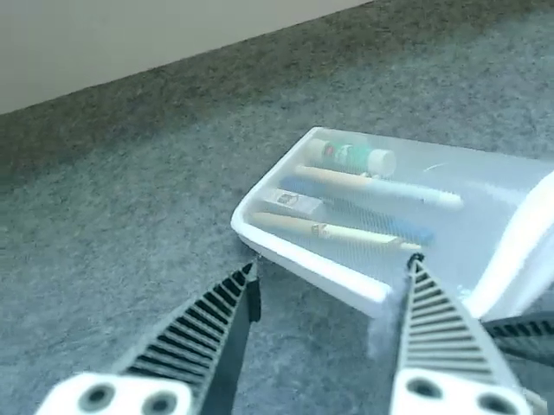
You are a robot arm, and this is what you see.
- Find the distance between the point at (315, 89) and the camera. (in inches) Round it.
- around 16in
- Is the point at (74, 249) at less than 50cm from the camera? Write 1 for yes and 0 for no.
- 1
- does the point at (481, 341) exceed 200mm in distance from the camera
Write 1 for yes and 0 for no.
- 0
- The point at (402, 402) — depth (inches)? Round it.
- around 3in
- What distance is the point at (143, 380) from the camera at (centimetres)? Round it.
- around 8cm
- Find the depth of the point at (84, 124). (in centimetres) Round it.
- around 42cm
